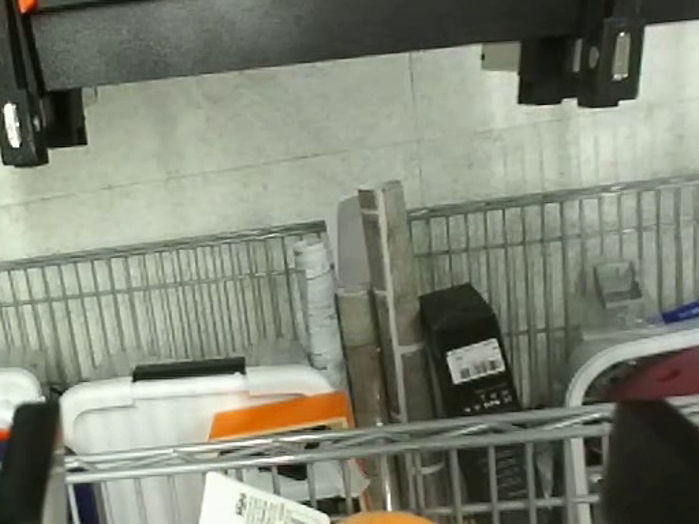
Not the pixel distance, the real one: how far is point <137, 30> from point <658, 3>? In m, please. 0.23 metres
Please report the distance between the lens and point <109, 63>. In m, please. 0.47 metres
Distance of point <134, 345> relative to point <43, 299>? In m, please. 0.13 metres
